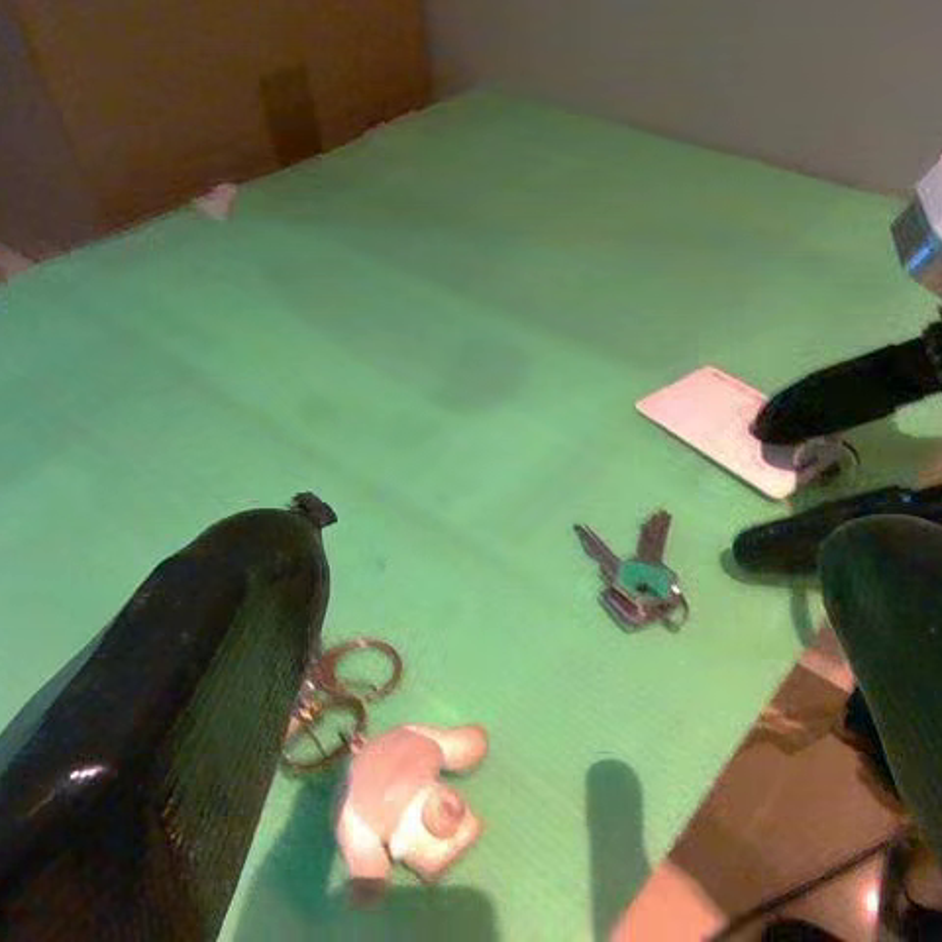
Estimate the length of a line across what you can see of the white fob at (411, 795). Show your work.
Actual size ≈ 3.9 cm
Edges: (406, 866), (416, 725)
Apparent size = √((416 − 406)² + (866 − 725)²) = 141 px
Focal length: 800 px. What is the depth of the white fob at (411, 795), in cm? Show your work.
Distance from the camera = focal length × actual size / apparent size = 800 × 3.9 / 141 = 22.1 cm
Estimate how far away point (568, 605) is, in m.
0.288
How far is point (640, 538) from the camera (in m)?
0.310
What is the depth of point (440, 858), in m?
0.214
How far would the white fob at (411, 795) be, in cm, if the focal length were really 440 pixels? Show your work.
Distance from the camera = focal length × actual size / apparent size = 440 × 3.9 / 141 = 12.2 cm
